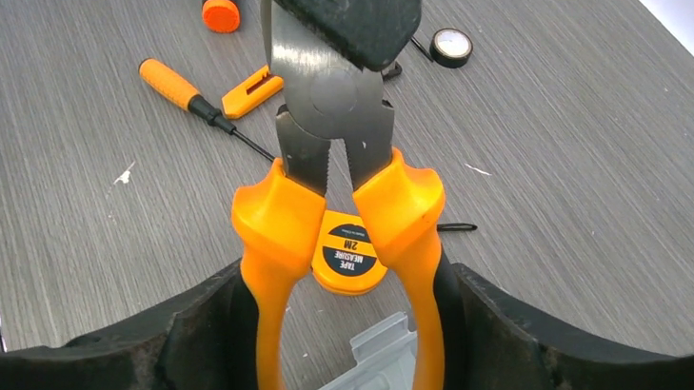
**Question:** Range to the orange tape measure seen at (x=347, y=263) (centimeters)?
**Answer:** 29.5 cm or so.

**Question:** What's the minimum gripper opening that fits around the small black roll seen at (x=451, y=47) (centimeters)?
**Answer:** About 3.9 cm across.

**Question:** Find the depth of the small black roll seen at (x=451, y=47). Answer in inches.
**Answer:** Looks like 16.0 in.

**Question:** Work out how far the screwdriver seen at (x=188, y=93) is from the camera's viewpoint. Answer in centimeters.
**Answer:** That's 33.7 cm.

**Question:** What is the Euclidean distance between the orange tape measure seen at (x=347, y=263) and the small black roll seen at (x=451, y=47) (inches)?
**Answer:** Best guess: 9.9 in.

